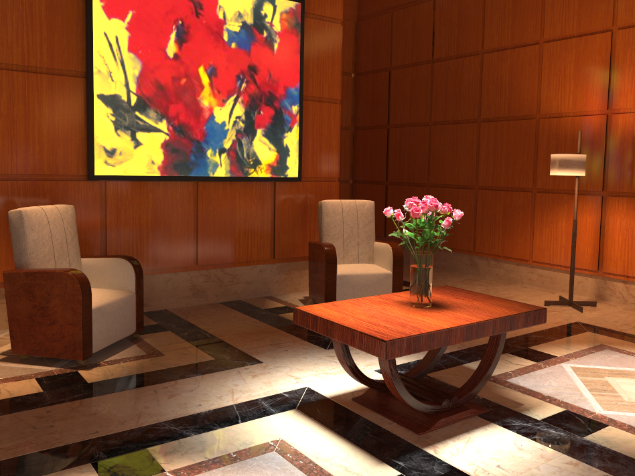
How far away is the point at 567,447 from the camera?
9.06 ft

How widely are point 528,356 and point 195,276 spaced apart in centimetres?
289

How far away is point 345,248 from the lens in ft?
18.3

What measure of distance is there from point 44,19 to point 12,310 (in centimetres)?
218

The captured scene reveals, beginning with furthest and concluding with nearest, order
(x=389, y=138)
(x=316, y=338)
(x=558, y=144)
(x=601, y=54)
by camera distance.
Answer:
(x=389, y=138), (x=558, y=144), (x=601, y=54), (x=316, y=338)

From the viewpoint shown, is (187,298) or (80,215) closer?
(80,215)

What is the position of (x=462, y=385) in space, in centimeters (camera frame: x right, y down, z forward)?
(86, 87, 353)

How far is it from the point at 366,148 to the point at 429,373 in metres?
5.47

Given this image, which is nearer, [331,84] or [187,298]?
[187,298]

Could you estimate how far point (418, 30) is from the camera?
775 centimetres

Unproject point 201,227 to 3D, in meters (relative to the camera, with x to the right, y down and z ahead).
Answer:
(-1.04, -0.10, 5.31)

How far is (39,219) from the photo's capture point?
3932mm

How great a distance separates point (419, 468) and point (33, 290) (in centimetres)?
259

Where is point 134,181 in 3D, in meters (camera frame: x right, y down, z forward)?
(-1.52, -0.47, 4.94)

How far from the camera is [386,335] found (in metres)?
2.62

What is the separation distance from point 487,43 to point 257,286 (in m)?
3.92

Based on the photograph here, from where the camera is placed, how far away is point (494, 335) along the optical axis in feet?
9.70

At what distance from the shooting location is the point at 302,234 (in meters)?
5.95

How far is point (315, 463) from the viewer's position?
2.58m

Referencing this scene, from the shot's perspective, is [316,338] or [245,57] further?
[245,57]

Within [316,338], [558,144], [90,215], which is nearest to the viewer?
[316,338]

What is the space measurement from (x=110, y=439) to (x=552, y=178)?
516cm

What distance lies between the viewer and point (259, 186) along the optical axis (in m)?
5.61
